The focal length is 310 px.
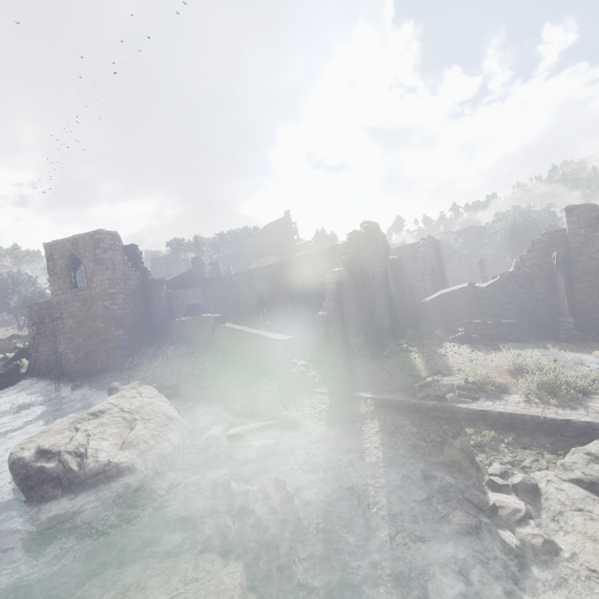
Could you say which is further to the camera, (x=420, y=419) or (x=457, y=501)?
(x=420, y=419)

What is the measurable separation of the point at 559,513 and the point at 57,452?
1359 cm

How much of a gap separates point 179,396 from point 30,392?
16299 mm

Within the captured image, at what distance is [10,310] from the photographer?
60942 millimetres

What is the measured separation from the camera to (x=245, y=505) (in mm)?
9062

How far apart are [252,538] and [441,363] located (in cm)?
1070

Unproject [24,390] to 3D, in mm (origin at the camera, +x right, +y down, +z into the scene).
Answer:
(-22377, 7460, 25044)

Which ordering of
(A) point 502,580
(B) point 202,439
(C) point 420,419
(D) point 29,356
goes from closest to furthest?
(A) point 502,580, (C) point 420,419, (B) point 202,439, (D) point 29,356

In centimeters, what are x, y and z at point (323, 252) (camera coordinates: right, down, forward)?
(211, -404, 2627)

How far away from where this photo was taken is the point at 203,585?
727 centimetres

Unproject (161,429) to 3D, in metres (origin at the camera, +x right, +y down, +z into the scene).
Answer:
(-5.93, 5.58, 13.20)

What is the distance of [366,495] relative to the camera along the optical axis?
8.77 m

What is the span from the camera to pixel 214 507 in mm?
9584

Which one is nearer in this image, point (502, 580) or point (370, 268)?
point (502, 580)

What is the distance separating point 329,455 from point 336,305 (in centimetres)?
623

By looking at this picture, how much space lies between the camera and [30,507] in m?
9.22

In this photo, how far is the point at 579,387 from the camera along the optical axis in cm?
996

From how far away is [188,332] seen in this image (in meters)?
23.8

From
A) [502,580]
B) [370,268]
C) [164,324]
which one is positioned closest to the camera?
[502,580]

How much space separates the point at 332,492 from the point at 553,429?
6567mm

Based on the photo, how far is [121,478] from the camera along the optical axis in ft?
33.5

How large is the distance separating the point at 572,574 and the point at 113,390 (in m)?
22.1

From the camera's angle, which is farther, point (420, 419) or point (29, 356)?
point (29, 356)
